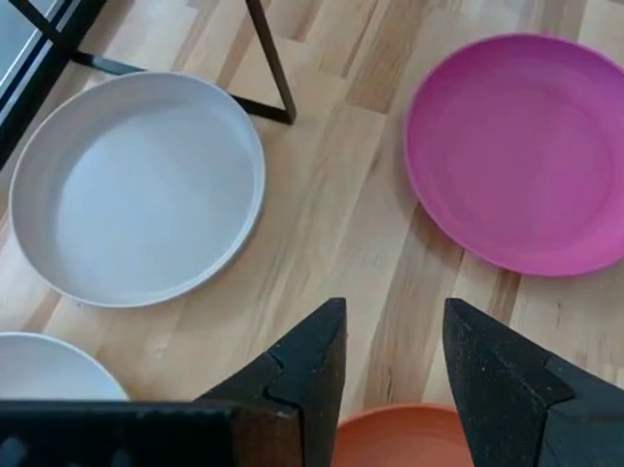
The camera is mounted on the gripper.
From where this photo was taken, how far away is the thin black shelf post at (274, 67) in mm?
about 280 mm
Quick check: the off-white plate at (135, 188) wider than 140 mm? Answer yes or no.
yes
